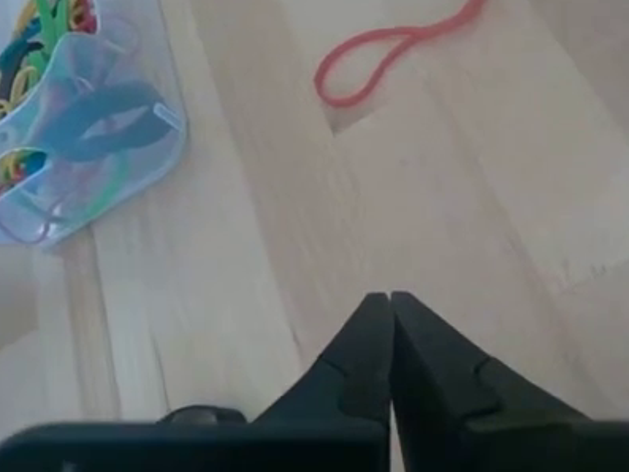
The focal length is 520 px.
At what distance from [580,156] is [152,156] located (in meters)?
0.200

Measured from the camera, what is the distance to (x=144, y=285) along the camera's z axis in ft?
0.818

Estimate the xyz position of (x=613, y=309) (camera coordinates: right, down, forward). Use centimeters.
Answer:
(9.3, 2.3, 15.5)

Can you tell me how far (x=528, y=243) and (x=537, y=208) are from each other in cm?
1.3

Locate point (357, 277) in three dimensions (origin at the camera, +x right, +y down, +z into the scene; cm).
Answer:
(1.7, 1.6, 19.9)

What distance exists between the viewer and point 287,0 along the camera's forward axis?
25.7 centimetres

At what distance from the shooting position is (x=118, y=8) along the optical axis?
0.319 metres

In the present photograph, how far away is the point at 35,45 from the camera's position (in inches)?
12.07

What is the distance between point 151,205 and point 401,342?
0.204m

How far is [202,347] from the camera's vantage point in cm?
22.4

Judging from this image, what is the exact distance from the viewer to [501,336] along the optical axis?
0.169m

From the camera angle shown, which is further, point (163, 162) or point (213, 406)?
point (163, 162)

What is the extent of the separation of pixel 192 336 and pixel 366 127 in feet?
0.386

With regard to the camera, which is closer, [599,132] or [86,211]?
[599,132]

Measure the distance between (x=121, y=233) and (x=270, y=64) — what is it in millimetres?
114

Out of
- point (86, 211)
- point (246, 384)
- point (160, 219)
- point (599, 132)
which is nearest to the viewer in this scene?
point (599, 132)

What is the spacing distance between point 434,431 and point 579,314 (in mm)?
109

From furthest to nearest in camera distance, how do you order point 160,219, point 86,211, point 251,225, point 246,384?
1. point 86,211
2. point 160,219
3. point 251,225
4. point 246,384

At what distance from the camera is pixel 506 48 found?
0.641ft

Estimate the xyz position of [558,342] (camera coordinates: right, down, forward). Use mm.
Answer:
(78, 34, 160)

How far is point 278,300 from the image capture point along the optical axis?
0.699 ft

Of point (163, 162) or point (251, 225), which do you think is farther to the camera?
point (163, 162)

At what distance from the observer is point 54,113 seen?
22.2 cm
